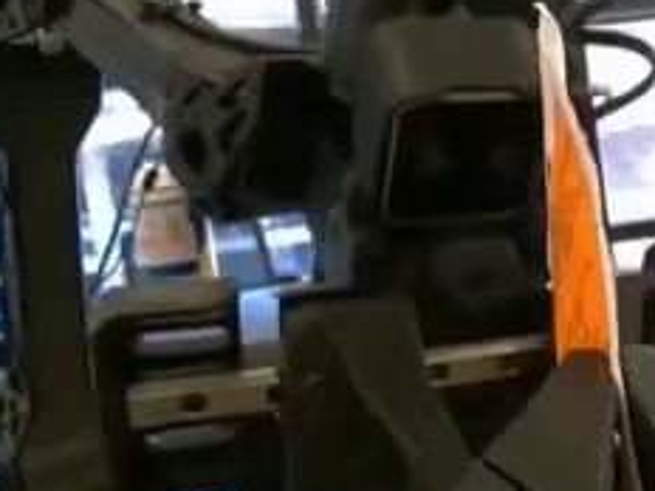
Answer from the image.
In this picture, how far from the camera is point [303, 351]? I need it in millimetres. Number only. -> 232
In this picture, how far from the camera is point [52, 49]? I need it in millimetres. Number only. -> 522
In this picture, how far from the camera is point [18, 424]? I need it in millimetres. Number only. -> 599
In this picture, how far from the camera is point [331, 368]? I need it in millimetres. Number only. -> 227
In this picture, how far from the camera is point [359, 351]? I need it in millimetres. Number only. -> 226
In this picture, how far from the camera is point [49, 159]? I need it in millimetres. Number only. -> 564
